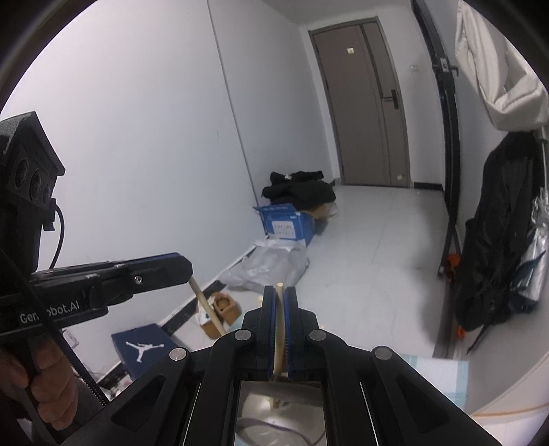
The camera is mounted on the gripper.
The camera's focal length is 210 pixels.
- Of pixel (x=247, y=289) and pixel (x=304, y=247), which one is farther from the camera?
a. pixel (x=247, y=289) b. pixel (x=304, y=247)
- b.
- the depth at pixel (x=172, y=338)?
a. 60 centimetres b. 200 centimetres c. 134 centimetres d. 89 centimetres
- d.
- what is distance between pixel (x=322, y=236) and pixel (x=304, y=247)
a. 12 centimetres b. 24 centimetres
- b.
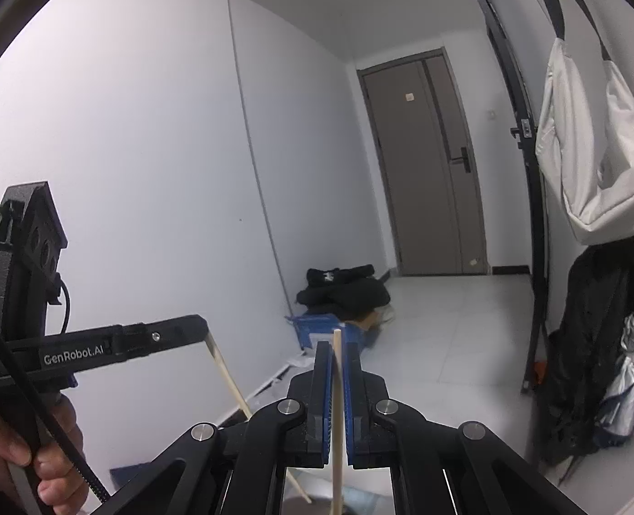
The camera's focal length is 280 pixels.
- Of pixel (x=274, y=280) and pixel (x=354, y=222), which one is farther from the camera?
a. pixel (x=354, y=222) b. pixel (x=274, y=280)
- a.
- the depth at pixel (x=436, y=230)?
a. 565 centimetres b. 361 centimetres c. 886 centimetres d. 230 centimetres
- d.
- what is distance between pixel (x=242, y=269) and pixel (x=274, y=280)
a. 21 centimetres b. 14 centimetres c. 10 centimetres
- a.
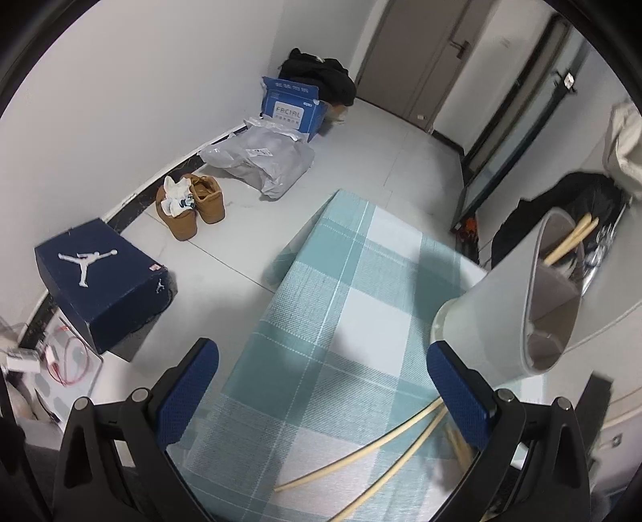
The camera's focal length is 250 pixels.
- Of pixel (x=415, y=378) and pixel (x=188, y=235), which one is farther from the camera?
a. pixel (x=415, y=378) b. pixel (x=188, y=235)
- b.
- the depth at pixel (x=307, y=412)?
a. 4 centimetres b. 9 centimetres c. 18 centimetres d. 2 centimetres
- c.
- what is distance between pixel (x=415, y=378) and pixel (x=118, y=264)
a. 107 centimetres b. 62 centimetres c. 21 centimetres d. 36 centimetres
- b.
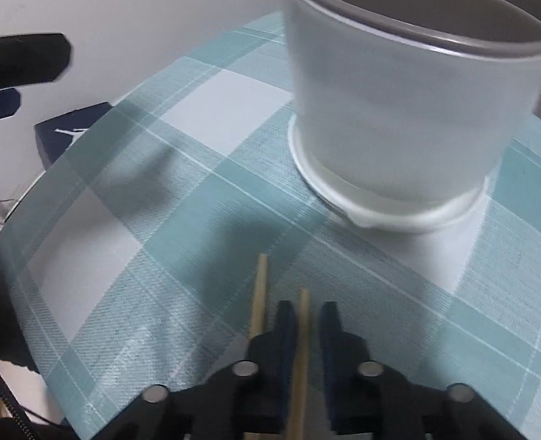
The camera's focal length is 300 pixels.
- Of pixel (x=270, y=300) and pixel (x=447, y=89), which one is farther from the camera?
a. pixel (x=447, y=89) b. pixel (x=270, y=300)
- b.
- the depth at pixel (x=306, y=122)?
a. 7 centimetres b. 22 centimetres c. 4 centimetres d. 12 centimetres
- d.
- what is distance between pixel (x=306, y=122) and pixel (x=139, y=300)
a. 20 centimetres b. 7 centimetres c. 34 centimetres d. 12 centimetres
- d.
